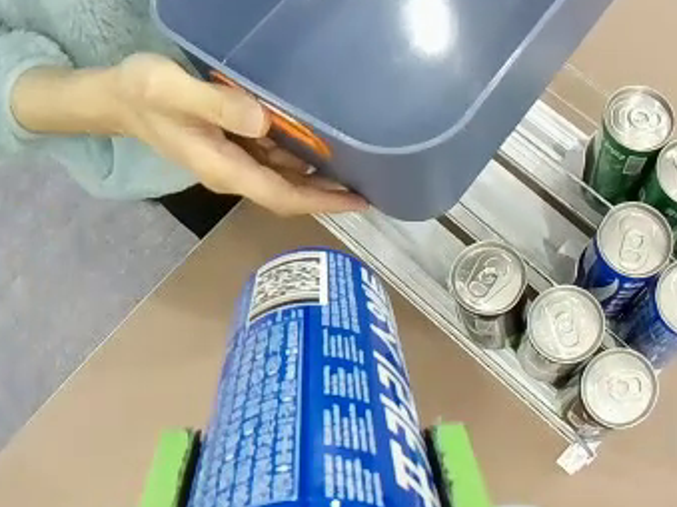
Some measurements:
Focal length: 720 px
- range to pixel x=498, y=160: 24.5 in.
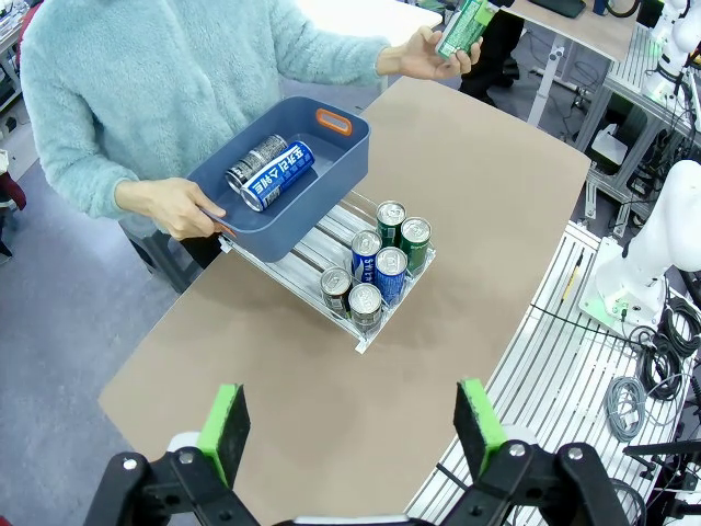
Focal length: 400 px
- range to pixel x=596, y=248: 36.4 in.
